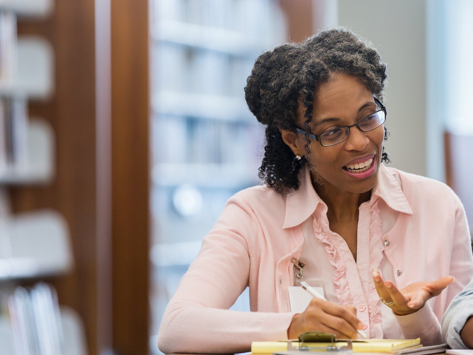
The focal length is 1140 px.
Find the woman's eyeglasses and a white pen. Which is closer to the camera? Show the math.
Woman's eyeglasses: at (346, 129), depth: about 221.8 cm
White pen: at (322, 298), depth: about 185.5 cm
Depths: 185.5 < 221.8
Closer: white pen
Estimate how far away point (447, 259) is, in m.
2.259
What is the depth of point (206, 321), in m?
1.880
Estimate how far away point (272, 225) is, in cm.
224.4
